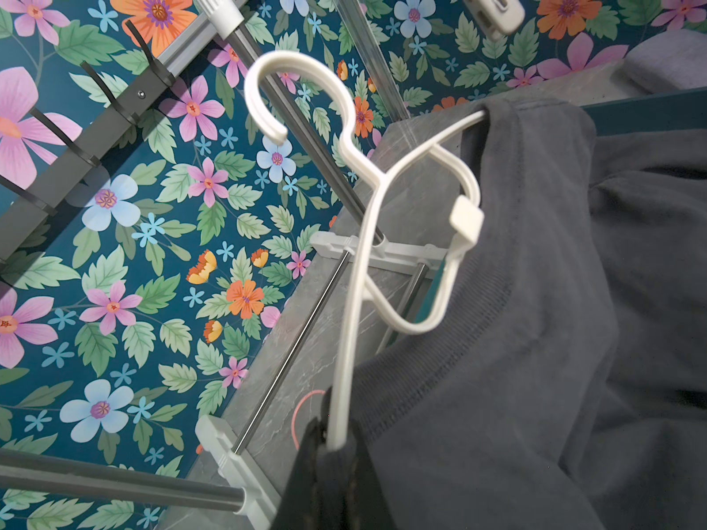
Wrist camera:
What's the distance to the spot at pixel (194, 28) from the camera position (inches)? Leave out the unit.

17.6

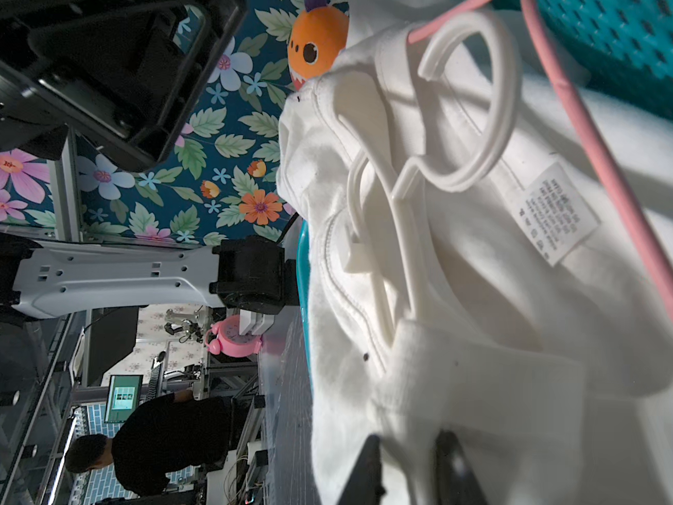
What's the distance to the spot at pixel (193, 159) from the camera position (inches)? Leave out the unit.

28.5

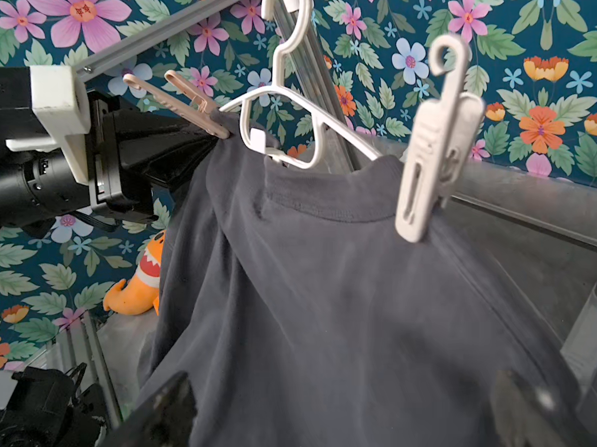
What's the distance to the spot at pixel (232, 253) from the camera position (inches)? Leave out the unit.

10.8

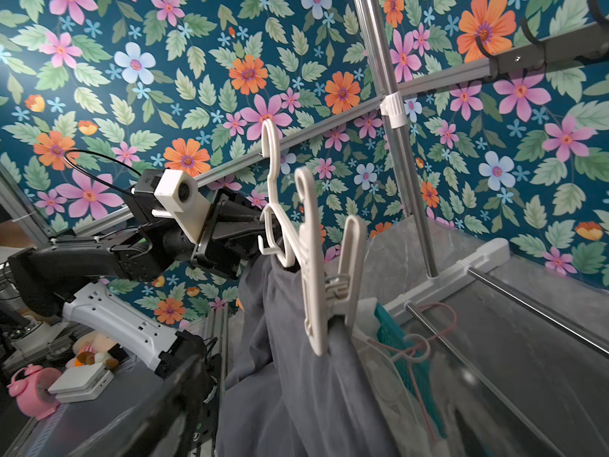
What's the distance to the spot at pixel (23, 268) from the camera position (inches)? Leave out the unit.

17.0

